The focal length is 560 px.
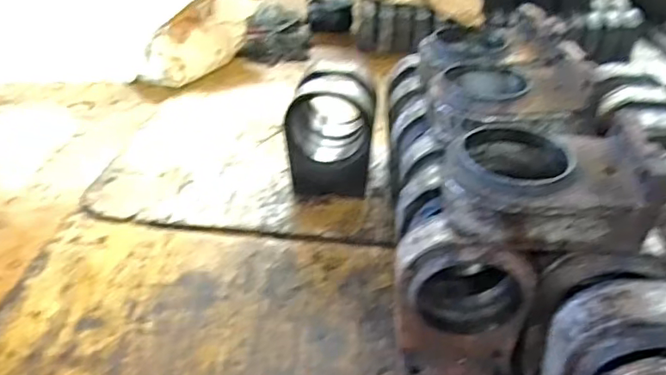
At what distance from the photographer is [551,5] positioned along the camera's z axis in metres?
2.511

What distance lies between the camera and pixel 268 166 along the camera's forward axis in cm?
168.6

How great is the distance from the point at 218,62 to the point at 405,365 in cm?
161.1

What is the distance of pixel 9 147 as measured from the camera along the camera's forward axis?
1.766 metres

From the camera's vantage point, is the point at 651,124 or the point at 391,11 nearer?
the point at 651,124

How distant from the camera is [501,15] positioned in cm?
248.1

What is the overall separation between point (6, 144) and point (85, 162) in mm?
318

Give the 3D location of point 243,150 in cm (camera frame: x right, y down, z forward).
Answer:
(-28.1, -11.8, 176.6)

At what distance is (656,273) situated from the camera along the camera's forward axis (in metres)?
0.905

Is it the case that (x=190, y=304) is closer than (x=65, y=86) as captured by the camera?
Yes

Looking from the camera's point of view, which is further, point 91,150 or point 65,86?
point 65,86

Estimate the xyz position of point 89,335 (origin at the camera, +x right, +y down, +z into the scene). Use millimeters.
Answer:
(-503, 306, 1155)

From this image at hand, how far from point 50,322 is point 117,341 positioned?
0.536ft

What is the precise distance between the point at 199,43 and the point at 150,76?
0.247 m

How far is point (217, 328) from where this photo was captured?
3.874 ft

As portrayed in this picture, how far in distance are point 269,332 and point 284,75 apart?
4.551 ft

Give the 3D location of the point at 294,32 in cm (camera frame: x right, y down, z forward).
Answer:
(-18.6, -75.4, 272.2)

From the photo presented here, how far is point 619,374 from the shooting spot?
76.9cm

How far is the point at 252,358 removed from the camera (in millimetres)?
1114

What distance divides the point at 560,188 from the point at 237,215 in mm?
874

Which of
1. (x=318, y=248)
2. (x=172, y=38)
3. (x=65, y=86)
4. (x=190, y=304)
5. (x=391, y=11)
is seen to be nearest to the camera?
(x=190, y=304)

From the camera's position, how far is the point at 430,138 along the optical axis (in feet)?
3.872

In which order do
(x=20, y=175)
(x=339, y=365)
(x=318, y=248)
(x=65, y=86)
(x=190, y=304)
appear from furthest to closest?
(x=65, y=86)
(x=20, y=175)
(x=318, y=248)
(x=190, y=304)
(x=339, y=365)
